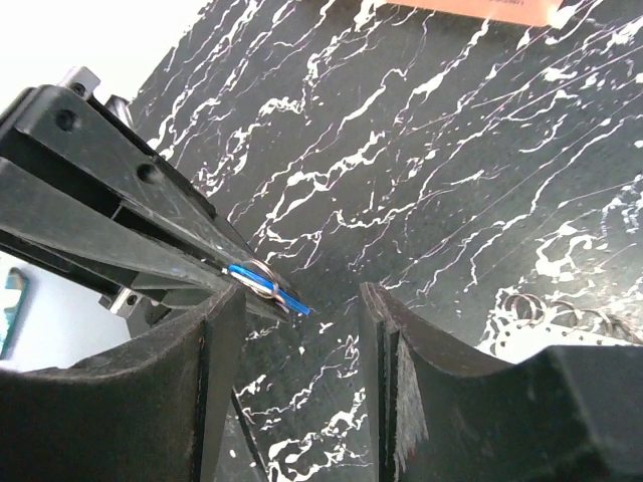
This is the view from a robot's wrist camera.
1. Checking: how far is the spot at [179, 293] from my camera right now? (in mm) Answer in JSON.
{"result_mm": 201}
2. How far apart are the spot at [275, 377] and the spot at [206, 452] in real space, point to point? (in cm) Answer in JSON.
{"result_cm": 30.3}
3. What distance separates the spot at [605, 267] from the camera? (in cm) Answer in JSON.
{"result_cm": 26.8}
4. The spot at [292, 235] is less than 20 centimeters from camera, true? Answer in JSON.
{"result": false}
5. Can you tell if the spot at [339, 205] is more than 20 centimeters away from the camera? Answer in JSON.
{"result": true}
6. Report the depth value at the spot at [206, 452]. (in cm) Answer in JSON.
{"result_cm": 10.3}
